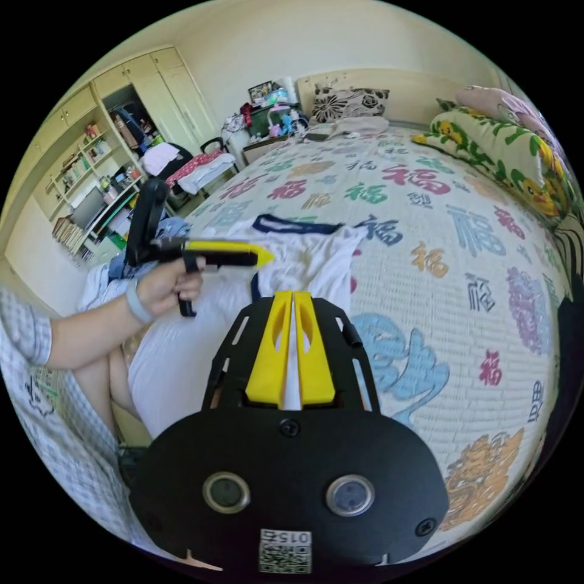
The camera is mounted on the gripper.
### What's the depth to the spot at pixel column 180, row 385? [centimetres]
roughly 26 cm

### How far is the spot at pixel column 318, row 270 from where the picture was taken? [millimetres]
roughly 300 mm

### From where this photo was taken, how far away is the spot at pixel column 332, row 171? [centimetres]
roughly 53 cm

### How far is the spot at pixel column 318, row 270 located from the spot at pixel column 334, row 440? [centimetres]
roughly 28 cm

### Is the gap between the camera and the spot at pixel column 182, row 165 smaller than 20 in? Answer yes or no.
no

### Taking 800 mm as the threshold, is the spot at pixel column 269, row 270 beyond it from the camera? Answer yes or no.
no

